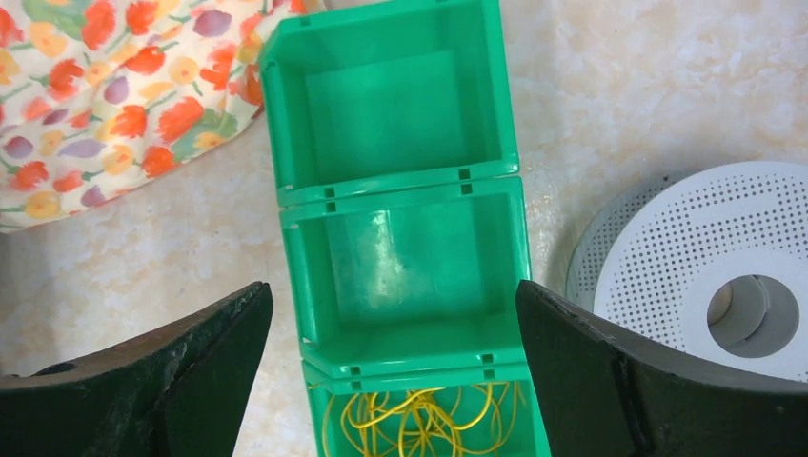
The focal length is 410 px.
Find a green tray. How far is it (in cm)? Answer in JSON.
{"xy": [385, 71], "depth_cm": 33.8}
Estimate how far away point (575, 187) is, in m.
0.332
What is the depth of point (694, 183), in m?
0.260
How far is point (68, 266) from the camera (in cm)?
38.3
